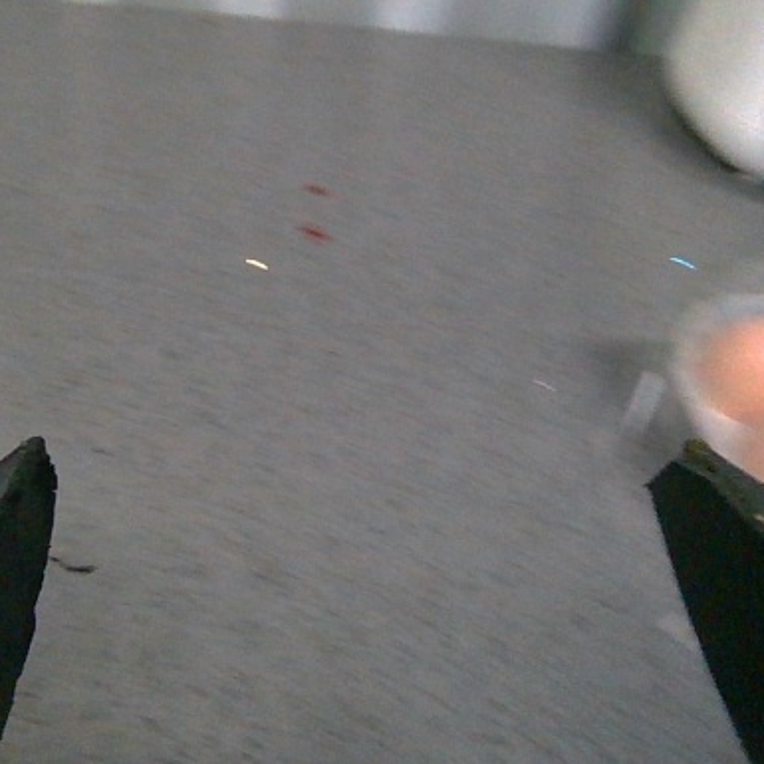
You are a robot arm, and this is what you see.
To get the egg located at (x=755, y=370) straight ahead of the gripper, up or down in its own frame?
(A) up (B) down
(B)
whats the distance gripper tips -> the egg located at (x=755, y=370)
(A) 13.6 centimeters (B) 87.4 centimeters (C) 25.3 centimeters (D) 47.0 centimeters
(C)
